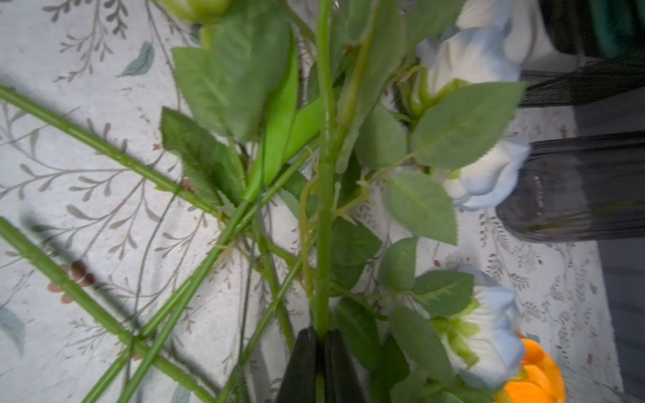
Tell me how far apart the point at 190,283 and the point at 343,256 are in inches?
3.70

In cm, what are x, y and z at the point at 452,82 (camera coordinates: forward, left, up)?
(16.1, -8.5, 7.2)

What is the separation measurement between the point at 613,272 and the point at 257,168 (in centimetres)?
56.5

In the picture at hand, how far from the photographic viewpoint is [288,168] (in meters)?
0.163

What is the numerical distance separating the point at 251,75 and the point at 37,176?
0.379 ft

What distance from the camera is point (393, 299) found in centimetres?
19.1

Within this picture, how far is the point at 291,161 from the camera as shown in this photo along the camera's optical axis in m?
0.171

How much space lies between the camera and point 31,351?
0.118 metres

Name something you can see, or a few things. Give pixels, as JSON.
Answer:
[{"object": "green stem", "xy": [323, 215]}]

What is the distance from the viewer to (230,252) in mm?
157

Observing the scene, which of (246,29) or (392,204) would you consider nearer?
(246,29)

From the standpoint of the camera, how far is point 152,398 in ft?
0.446

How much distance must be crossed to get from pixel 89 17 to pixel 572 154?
36.7 cm

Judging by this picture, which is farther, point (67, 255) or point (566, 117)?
point (566, 117)

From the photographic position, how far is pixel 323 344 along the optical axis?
0.274ft

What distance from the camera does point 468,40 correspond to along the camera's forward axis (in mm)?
157

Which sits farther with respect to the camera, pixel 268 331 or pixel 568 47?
pixel 568 47

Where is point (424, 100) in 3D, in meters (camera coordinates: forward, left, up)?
(0.175, -0.072, 0.067)
